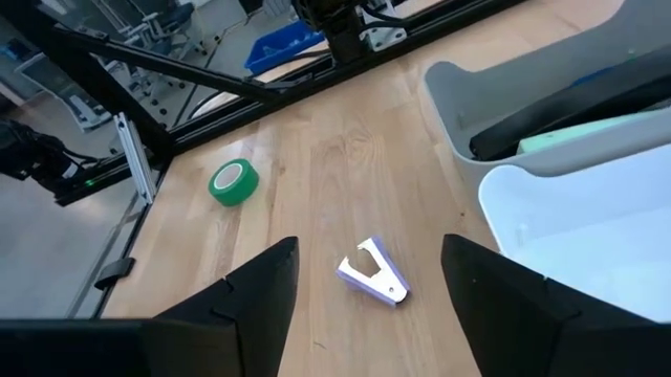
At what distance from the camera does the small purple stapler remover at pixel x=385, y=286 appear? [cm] About 25.2 centimeters from the camera.
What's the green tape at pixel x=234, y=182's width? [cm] Maybe 5.9 centimeters.
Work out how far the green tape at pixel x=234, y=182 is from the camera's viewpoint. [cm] It's roughly 41.4 centimeters from the lens.
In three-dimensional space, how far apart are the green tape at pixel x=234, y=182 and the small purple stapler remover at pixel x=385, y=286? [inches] Somewhere around 9.5 inches.
